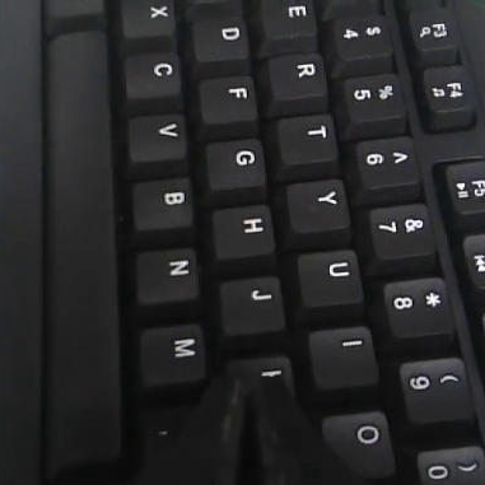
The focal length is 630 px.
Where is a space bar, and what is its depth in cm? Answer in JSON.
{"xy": [83, 382], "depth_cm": 13.9}
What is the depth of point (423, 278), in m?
0.146
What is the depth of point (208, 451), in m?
0.086
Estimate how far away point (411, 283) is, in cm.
14.4
